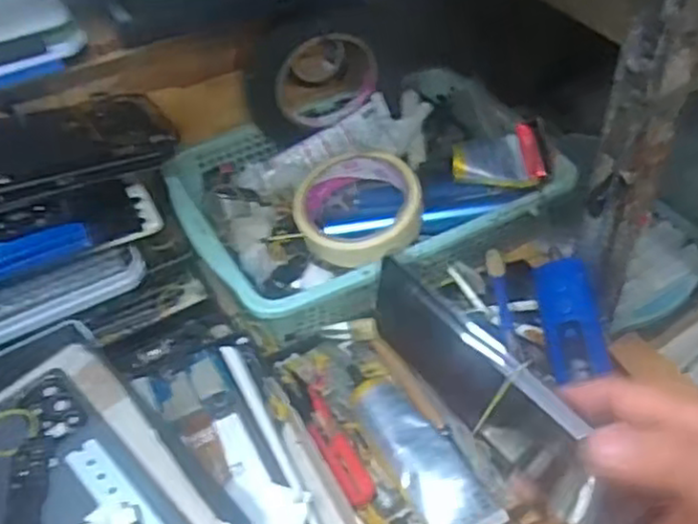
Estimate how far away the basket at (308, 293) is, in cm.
57.1
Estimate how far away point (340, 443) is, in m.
0.449
